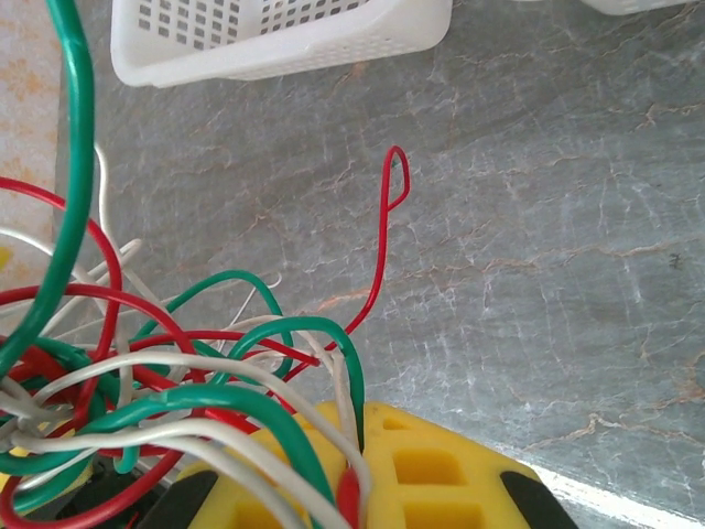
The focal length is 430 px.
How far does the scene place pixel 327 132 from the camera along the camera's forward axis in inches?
13.19

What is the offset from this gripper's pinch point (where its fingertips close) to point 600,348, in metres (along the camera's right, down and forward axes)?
(0.129, 0.011, 0.133)

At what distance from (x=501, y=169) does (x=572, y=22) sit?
0.087m

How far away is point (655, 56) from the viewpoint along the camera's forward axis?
0.215 m

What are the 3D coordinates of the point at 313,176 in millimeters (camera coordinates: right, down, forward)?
(-35, -67, 342)

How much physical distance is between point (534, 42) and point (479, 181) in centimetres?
8.4

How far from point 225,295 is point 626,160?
0.329m

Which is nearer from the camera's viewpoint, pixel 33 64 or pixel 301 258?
pixel 301 258

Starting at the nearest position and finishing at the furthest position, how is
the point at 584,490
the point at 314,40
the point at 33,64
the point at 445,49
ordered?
the point at 314,40 → the point at 584,490 → the point at 445,49 → the point at 33,64

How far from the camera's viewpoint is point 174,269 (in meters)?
0.450

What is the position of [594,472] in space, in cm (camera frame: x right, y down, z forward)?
(12.7, 11.3, 22.7)

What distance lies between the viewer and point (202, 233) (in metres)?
0.423

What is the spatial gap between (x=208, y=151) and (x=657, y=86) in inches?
14.20

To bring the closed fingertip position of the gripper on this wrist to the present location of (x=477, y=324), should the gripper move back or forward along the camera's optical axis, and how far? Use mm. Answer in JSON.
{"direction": "forward", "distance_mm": 172}

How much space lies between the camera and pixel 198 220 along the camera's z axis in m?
0.427

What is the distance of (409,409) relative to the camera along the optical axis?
0.955 feet

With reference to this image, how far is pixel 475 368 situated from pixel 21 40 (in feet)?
2.530

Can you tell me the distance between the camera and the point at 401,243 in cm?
29.6

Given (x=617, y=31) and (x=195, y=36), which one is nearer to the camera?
(x=617, y=31)

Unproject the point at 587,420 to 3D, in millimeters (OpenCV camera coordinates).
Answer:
(124, 86, 229)

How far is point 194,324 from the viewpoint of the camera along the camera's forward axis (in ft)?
1.404

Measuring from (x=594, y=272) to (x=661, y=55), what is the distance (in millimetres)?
113

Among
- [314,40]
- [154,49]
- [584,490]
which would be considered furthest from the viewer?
[154,49]

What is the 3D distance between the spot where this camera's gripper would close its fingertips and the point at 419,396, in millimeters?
205

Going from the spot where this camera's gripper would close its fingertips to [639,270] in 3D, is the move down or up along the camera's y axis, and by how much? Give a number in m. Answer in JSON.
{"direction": "up", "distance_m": 0.030}

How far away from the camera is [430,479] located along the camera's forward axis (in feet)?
0.240

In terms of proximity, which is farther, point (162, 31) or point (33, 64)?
point (33, 64)
